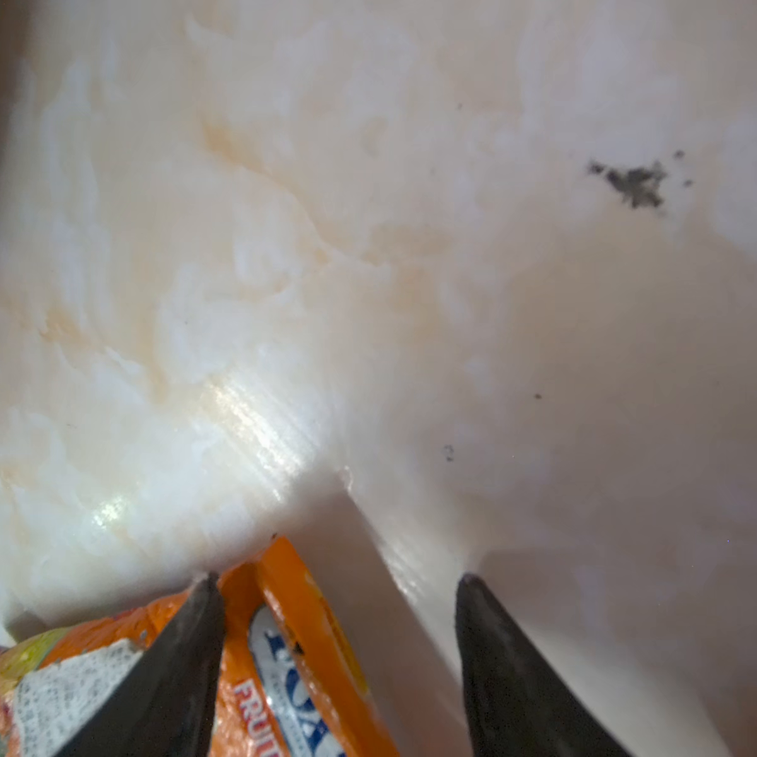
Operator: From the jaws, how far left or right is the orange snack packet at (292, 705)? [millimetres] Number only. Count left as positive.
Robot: 8
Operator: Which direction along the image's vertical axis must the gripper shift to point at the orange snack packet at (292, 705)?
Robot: down
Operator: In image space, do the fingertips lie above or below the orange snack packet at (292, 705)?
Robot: above
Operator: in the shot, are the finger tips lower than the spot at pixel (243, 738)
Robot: no
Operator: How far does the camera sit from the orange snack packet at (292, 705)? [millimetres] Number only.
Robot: 90
